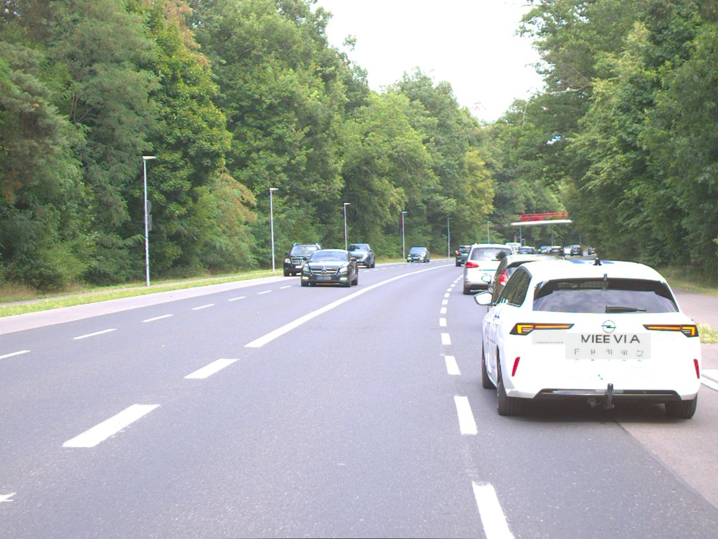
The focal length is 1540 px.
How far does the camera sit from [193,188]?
72.0 m

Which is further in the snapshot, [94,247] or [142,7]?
[142,7]

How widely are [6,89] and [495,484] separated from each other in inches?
1405

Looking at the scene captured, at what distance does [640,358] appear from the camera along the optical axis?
1262 centimetres

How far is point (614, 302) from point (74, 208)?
49.1 meters

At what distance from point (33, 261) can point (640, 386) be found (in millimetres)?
44208

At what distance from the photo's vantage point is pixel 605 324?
12.5 metres

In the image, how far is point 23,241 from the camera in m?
54.2

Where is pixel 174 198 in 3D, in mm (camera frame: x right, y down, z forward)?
(-8588, -3269, 71466)

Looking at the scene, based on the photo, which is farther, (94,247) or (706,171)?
(94,247)

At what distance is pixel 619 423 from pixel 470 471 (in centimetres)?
334

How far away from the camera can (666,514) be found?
8971 millimetres

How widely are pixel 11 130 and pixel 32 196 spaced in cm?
232

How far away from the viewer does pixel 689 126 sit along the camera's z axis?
50.7 meters

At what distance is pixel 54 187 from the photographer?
60039 millimetres

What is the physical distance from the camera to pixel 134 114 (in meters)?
64.5

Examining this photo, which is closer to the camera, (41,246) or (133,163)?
(41,246)

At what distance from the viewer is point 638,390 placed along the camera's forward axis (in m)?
12.4

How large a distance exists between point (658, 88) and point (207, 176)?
24.3m

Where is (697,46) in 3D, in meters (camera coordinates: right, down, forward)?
(12.77, -8.34, 58.16)

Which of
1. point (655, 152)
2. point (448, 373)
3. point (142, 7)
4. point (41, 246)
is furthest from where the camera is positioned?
point (142, 7)

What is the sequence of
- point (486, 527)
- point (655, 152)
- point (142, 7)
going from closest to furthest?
point (486, 527), point (655, 152), point (142, 7)

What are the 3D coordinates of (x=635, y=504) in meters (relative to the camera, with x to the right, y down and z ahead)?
(1.69, 1.42, 9.41)
